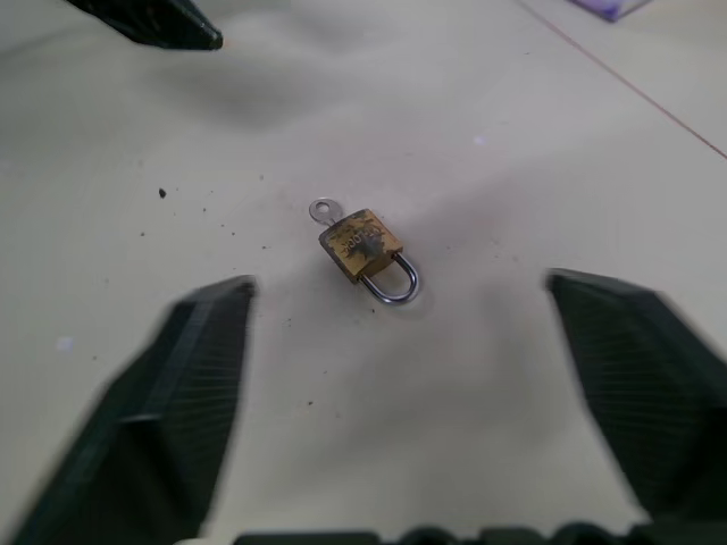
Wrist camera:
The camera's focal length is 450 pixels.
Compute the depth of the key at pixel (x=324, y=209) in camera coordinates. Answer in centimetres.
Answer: 18.5cm.
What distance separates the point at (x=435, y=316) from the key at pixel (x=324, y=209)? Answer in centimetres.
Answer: 6.4cm.
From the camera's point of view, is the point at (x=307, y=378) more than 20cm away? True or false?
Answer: False.
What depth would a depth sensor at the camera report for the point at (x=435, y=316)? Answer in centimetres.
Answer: 16.0cm.
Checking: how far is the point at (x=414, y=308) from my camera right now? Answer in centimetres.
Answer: 16.2cm.
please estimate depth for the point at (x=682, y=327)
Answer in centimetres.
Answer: 7.0cm.
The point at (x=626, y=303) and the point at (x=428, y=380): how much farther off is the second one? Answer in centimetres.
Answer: 7.1cm.
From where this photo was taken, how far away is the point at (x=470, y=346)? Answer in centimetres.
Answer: 15.3cm.
